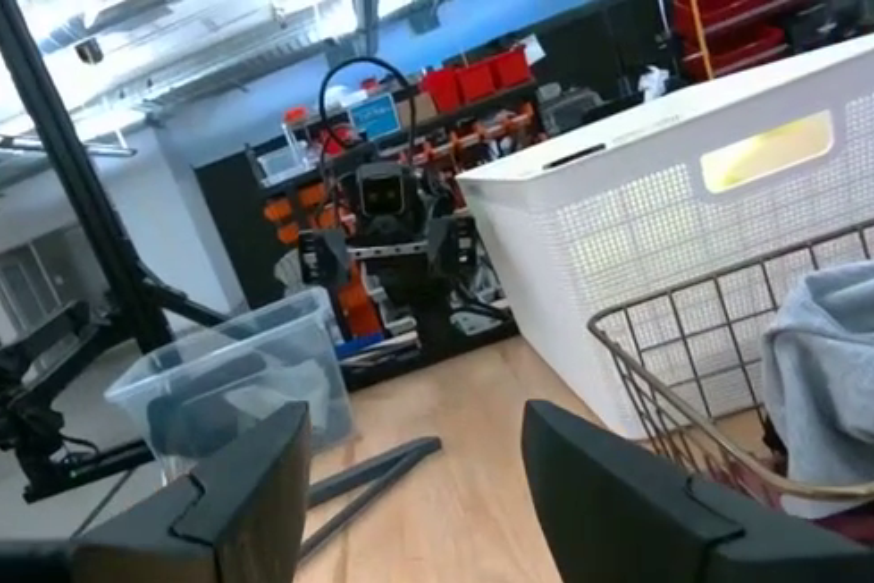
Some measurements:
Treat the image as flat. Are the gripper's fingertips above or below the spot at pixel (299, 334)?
below
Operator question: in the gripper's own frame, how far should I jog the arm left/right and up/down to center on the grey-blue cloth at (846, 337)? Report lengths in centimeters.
19.5 cm right, 3.3 cm down
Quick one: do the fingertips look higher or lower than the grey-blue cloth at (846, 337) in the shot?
lower
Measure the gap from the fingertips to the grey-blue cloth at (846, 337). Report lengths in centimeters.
approx. 23.6 cm
